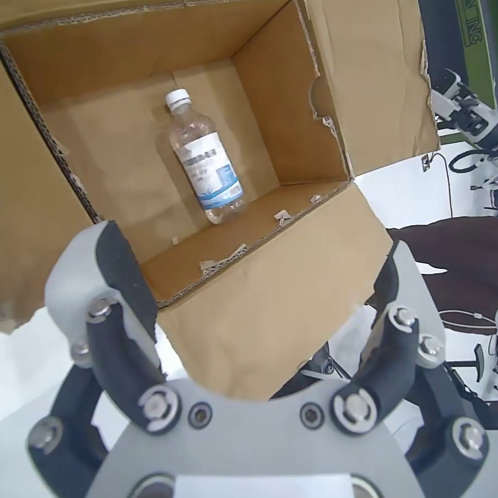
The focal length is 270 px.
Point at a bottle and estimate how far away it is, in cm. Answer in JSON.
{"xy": [196, 143], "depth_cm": 33.3}
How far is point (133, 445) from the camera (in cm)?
5.4
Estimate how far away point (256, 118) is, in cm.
44.0
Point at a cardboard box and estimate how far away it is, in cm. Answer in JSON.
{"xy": [316, 93], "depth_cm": 32.9}
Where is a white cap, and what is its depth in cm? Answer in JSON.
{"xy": [179, 97], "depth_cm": 32.8}
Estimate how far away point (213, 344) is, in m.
0.230
